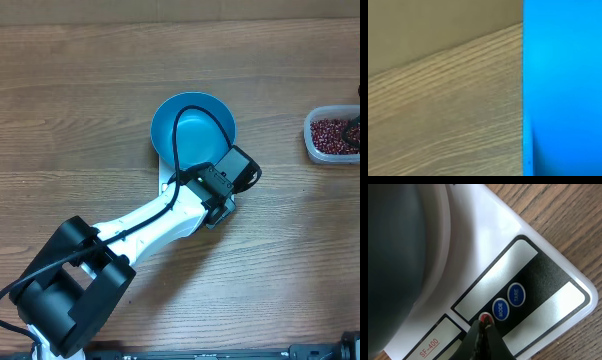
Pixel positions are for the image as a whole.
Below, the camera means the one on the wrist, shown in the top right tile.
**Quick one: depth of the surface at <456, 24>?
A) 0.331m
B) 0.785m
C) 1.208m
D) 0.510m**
D) 0.510m

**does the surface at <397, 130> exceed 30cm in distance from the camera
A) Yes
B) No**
A) Yes

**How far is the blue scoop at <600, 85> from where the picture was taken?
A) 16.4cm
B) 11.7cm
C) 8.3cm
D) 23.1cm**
C) 8.3cm

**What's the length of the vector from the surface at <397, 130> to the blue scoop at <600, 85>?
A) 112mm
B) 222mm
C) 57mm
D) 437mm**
D) 437mm

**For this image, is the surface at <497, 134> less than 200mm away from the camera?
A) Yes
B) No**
B) No

